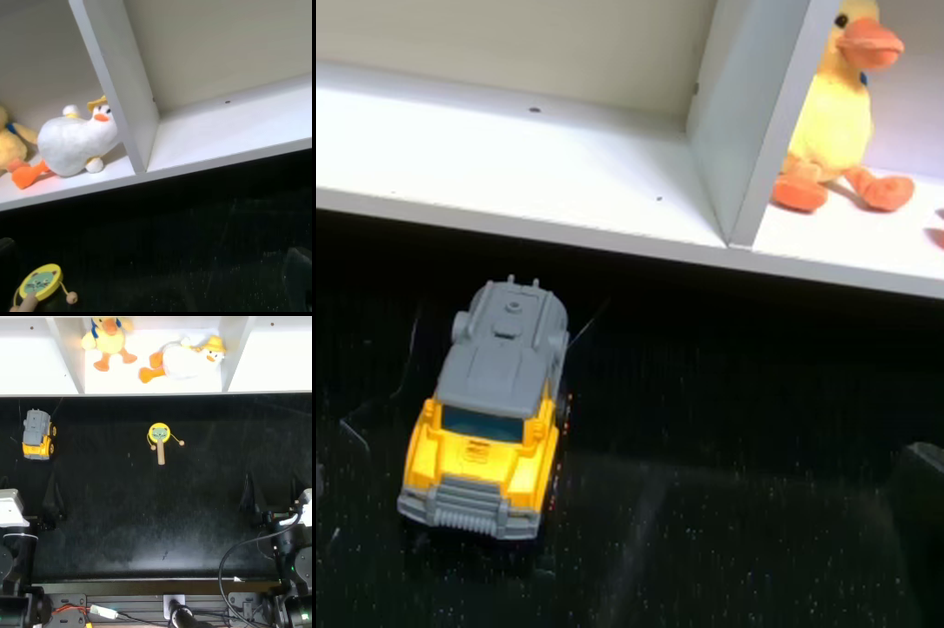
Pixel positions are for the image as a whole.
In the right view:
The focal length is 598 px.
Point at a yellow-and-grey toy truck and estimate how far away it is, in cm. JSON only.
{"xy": [488, 428], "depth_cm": 24.2}
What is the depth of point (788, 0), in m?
0.267
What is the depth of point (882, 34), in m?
0.344
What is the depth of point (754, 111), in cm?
29.3
